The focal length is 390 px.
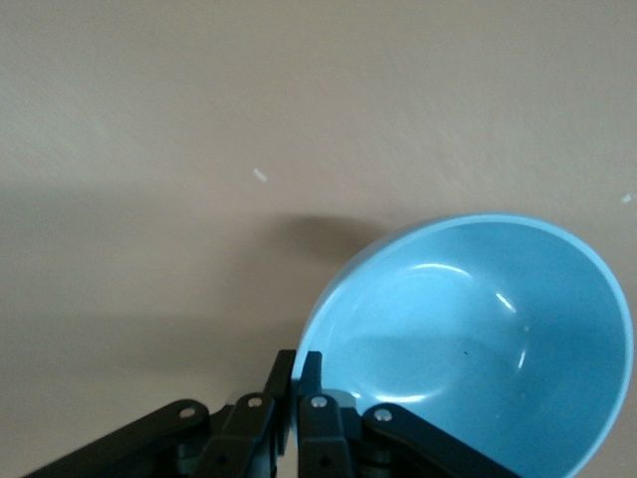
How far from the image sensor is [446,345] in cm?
18.3

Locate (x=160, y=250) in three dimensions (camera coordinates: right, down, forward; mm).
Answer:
(-86, 4, 206)

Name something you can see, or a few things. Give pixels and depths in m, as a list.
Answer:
- blue bowl (478, 339): 0.182 m

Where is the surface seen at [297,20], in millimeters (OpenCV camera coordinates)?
(-13, -116, 200)

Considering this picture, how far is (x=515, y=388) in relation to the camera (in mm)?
176

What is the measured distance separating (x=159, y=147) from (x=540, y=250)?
185 mm

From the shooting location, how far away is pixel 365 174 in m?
0.217

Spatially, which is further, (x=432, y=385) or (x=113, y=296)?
(x=113, y=296)

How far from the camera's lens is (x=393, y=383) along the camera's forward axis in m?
0.183

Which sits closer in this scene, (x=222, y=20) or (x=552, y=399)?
(x=552, y=399)

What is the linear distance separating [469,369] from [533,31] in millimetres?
193

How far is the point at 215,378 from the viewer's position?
0.222 metres

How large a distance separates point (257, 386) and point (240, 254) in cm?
8.0

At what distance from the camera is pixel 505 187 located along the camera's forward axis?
0.231 m

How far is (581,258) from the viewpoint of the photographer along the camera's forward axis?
14.6 cm

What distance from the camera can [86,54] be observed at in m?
0.187

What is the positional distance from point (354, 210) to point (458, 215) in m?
0.084

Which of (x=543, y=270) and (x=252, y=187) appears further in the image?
(x=252, y=187)
